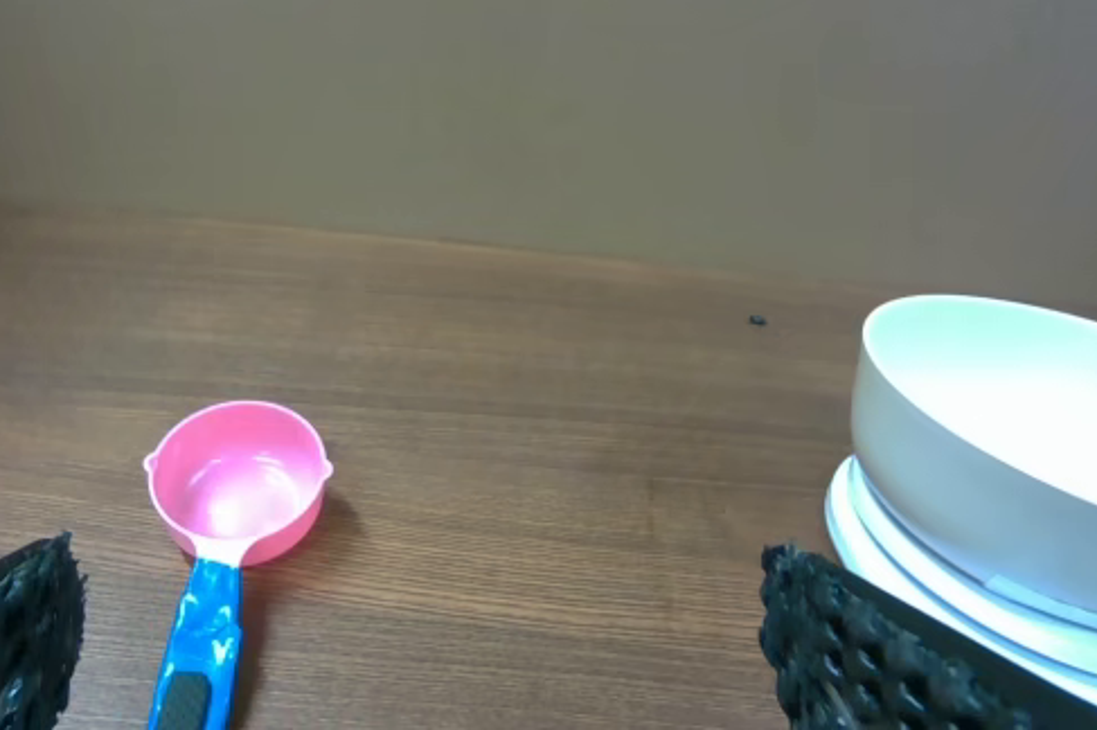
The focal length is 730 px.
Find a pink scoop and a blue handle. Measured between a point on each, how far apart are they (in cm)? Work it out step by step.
Pink scoop: pixel (239, 469), depth ≈ 32.8 cm
Blue handle: pixel (203, 643), depth ≈ 25.2 cm
Gap in the image plane ≈ 4.6 cm
Depth gap = 32.8 - 25.2 = 7.6 cm
Distance = √(gap in the image plane² + depth gap²) = √(4.6² + 7.6²) = 8.9 cm
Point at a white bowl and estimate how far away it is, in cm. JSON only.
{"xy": [1005, 395], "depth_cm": 35.8}
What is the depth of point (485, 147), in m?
0.587
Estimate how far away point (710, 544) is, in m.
0.342
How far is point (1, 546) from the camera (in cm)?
30.9
